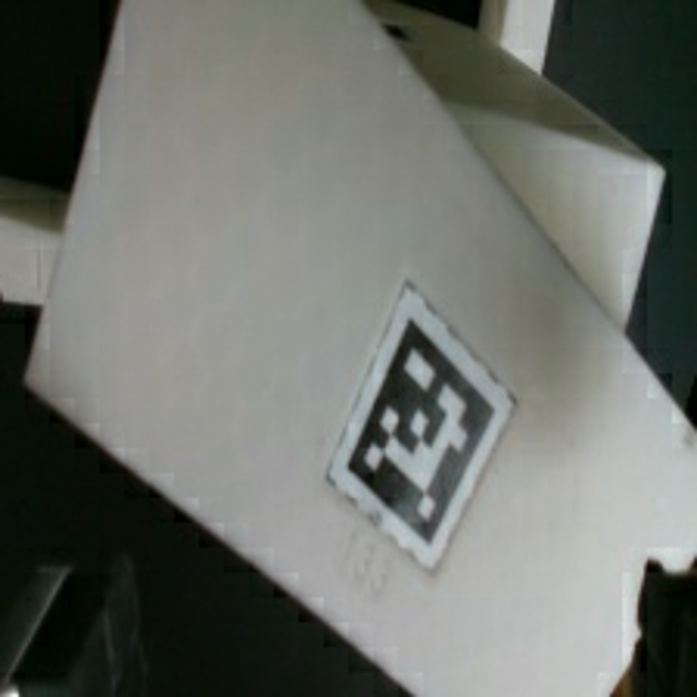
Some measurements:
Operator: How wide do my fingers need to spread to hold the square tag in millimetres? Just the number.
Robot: 24
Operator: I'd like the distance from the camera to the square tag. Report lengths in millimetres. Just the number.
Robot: 87
